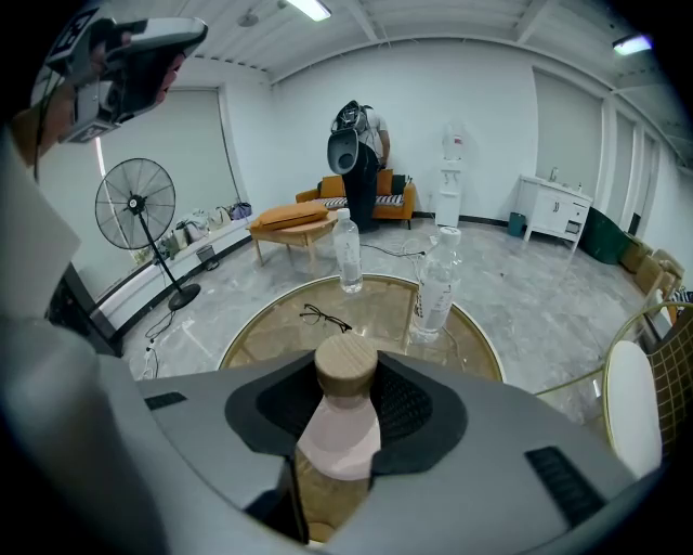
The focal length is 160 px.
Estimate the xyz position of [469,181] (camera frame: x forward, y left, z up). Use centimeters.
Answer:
(182.8, -170.7, 128.0)

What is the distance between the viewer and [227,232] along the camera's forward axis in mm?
2107

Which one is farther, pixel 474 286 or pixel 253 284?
pixel 253 284

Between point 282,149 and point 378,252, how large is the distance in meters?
2.70

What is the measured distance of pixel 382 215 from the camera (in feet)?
6.69

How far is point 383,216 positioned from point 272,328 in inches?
77.48

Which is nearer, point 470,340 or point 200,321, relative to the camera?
point 470,340

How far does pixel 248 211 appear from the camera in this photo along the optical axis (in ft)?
7.68

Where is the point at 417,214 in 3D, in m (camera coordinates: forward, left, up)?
(2.430, -1.111, 0.936)

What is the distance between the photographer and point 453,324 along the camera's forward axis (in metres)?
0.35

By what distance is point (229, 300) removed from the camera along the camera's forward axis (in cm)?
126.2

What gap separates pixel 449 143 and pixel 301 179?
2.44m

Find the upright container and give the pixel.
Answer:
[338, 435]

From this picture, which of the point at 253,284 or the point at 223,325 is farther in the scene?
the point at 253,284

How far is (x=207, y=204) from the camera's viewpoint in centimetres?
188.3

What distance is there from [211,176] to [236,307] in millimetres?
2131

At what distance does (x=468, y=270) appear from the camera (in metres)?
1.22

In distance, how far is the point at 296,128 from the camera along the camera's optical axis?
2.21m
